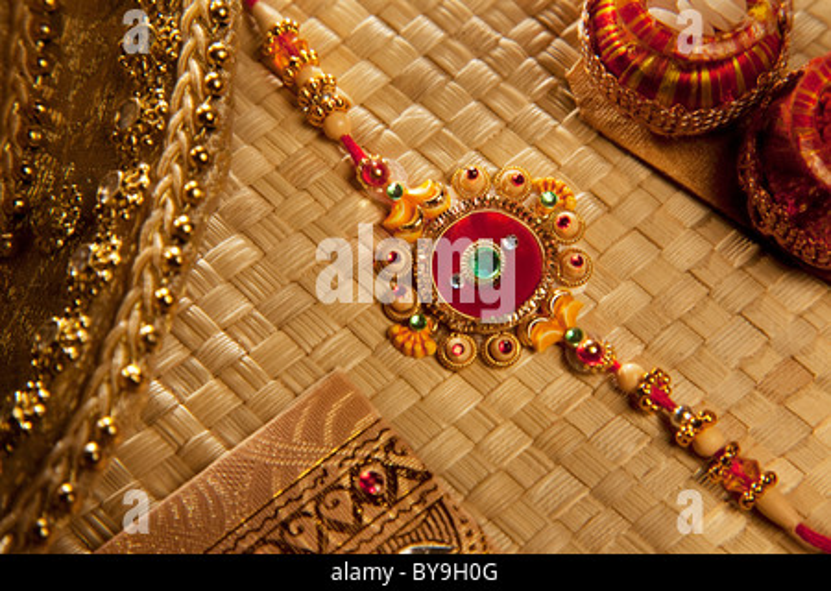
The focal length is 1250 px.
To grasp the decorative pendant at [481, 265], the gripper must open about 0.040 meters.
